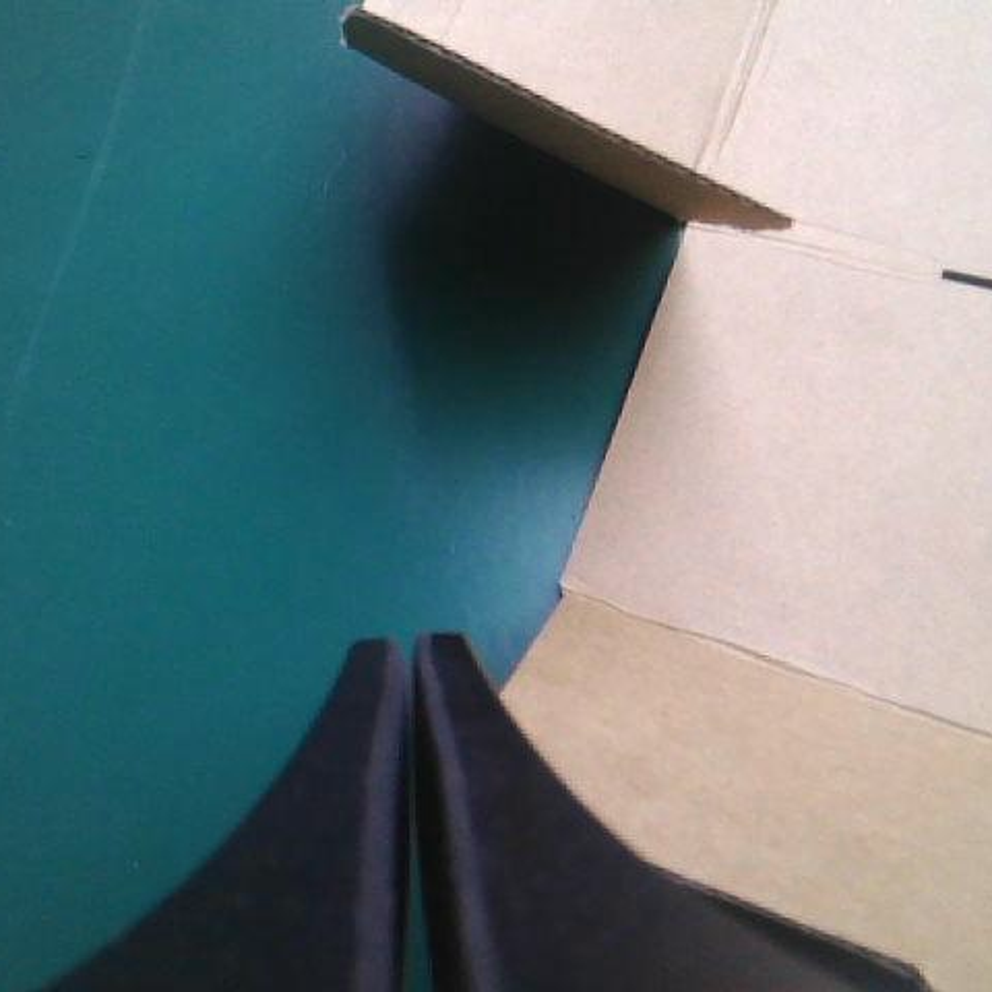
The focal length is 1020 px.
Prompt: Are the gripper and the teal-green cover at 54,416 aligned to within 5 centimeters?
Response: no

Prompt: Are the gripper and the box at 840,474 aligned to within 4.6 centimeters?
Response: no

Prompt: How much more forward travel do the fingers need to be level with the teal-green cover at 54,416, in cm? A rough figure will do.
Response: 14 centimeters

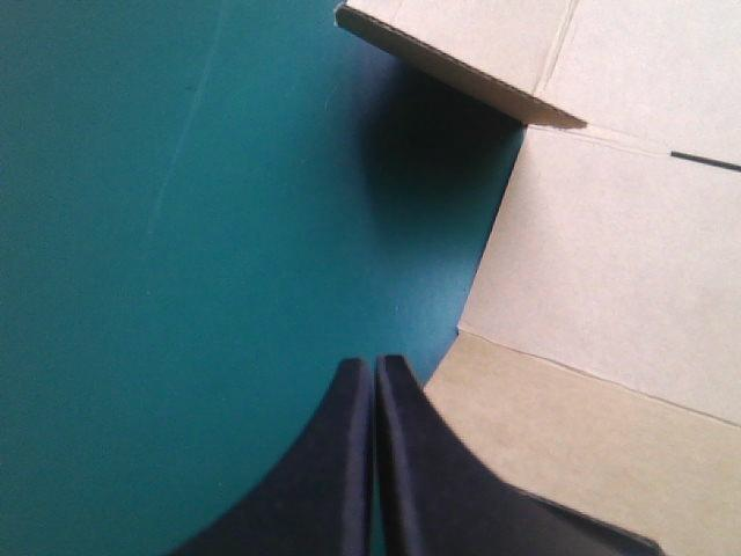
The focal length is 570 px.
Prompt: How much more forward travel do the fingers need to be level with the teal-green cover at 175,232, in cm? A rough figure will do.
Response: 14 centimeters

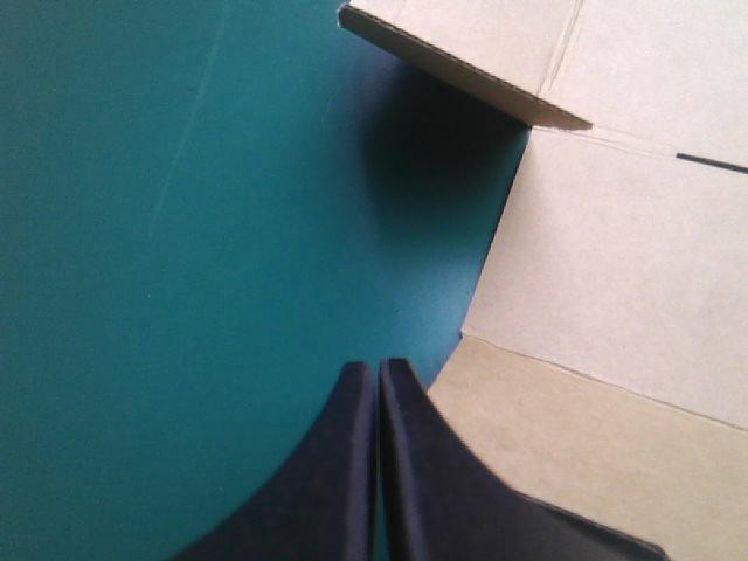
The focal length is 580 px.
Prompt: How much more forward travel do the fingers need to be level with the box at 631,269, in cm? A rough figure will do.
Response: 10 centimeters

